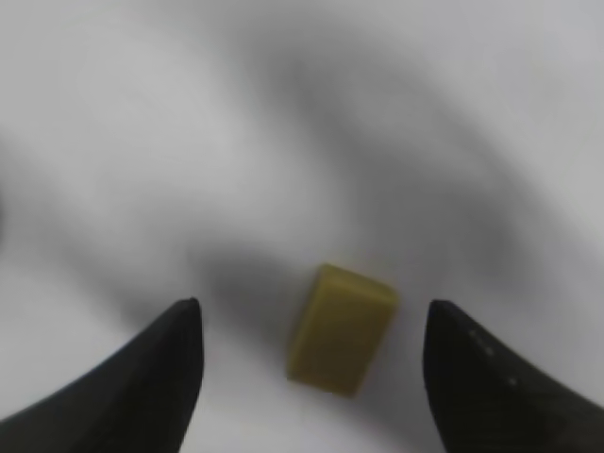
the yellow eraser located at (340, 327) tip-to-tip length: 3.4 cm
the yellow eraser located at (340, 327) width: 2.3 cm
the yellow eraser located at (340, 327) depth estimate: 12.6 cm
